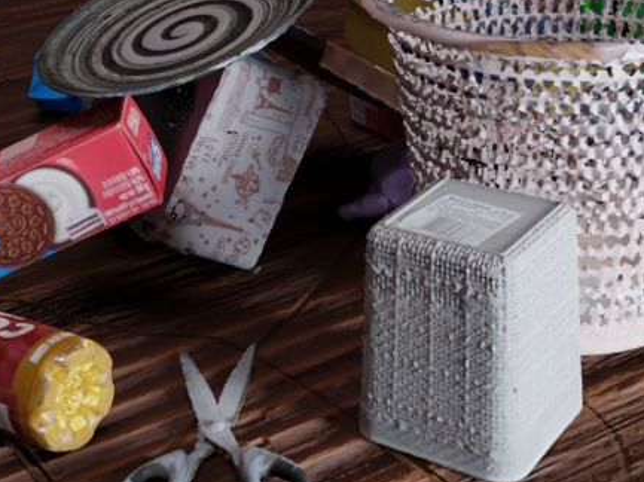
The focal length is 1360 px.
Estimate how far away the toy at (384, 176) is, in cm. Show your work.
Opposite edges: (402, 141), (346, 220)
Real size ≈ 6.6 cm
Size in pixels = sqrt((402 - 346)^2 + (220 - 141)^2) = 97 px
Depth = focal length * real size / size in pixels = 1360 * 6.6 / 97 = 92.5 cm
